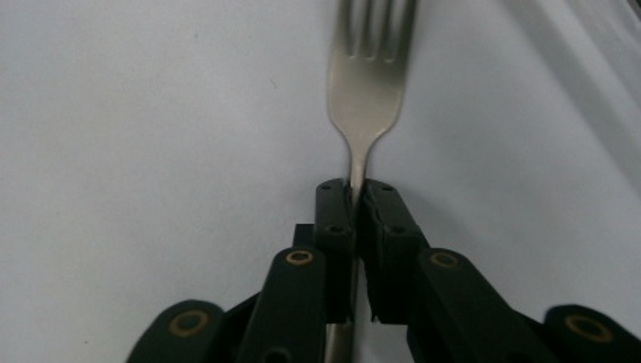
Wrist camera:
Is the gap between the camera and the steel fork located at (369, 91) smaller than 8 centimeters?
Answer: no
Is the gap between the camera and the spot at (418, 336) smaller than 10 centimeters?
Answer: yes
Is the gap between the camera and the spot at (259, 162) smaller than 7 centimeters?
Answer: no
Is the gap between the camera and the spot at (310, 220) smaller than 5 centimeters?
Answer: no
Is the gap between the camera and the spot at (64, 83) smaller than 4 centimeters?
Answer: no
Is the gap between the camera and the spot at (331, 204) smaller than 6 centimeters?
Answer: no
